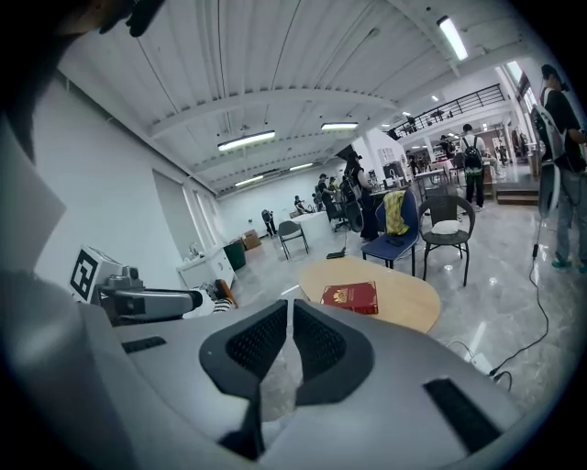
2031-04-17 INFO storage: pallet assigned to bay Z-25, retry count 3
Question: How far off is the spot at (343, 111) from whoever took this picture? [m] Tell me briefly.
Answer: 2.62 m, roughly.

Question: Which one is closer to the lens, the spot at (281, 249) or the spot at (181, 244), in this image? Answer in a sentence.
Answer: The spot at (181, 244) is closer.

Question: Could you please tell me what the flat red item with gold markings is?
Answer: It looks like a red book.

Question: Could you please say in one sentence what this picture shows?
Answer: It shows a wide-angle view from a gripper in a large, bright indoor workspace, with furniture nearby and people in the background.

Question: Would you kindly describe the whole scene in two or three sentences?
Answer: A gripper's dark jaws are in the foreground of a spacious white room with a shiny floor and ceiling lights. Beyond them are a small table, several chairs and some cabinets. A number of people are standing around the room, some of them wearing backpacks.

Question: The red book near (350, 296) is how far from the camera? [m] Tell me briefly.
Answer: 0.60 m.

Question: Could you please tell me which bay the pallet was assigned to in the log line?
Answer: The pallet was assigned to bay Z-25.

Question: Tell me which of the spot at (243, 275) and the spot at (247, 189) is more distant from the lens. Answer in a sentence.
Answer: The spot at (247, 189) is deeper.

